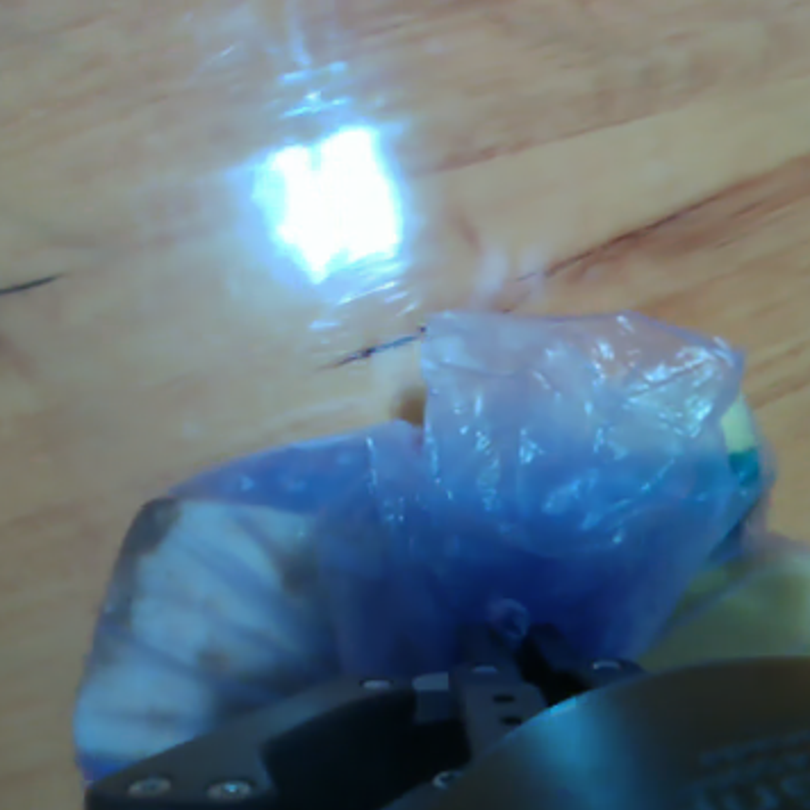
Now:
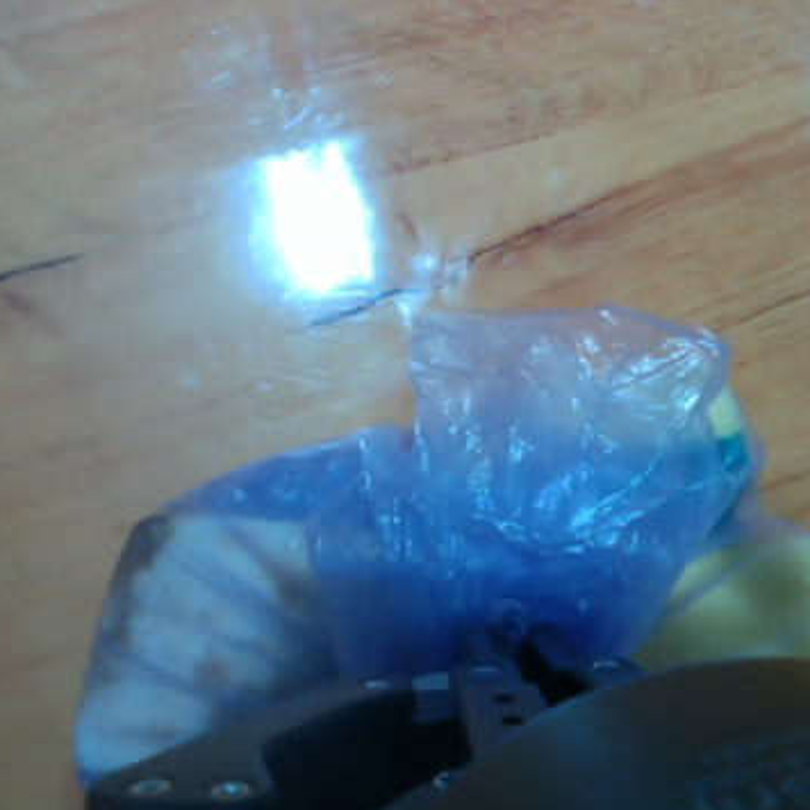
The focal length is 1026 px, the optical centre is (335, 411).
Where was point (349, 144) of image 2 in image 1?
[393, 131]
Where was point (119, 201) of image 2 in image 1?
[106, 207]
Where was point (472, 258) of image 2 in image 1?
[548, 272]
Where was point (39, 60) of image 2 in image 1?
[2, 30]
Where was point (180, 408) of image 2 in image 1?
[187, 465]
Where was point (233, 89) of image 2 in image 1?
[246, 64]
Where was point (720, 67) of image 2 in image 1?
out of view
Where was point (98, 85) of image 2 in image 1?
[77, 61]
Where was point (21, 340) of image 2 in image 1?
out of view
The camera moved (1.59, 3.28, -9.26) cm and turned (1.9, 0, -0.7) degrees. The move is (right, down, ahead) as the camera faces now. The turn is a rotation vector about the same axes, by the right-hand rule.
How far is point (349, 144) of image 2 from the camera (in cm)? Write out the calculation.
In image 1: (393, 131)
Lens distortion: small
Corrected for the turn = (393, 131) rotated by (-1.9, 0, 0.7) degrees = (396, 168)
Parallax in x = 396 - 349 = 47 px
Pixels from centre = 396 - 335 = 61 px
Depth = (focal length · move right - pixels from centre · move ahead) / parallax = (1026 · 1.59 - 61 · (-9.26)) / 47 = (1631.34 - (-564.86)) / 47 = 2196.2 / 47 = 46.7 cm
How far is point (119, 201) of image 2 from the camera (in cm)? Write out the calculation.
In image 1: (106, 207)
Lens distortion: small
Corrected for the turn = (106, 207) rotated by (-1.9, 0, 0.7) degrees = (110, 239)
Parallax in y = 239 - 201 = 38 px
Pixels from centre = 239 - 411 = -172 px
Depth = (focal length · move down - pixels from centre · move ahead) / parallax = (1026 · 3.28 - (-172) · (-9.26)) / 38 = (3365.28 - 1592.72) / 38 = 1772.56 / 38 = 46.6 cm
